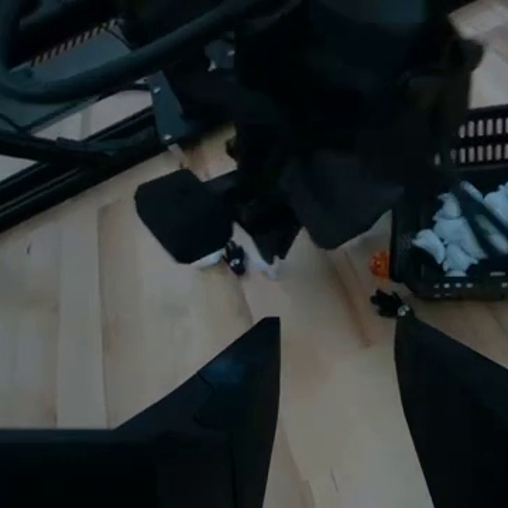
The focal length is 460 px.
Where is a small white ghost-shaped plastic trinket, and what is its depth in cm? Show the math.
Pixel: (426, 240)
Opposite edges: (417, 234), (445, 255)
Apparent size = √((445 - 417)² + (255 - 234)²) = 35 px
Physical size ≈ 2.7 cm
Depth = focal length · physical size / apparent size = 460 · 2.7 / 35 = 35.5 cm
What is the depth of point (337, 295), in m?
0.365
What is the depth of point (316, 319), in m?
0.358
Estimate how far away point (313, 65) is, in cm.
19.2
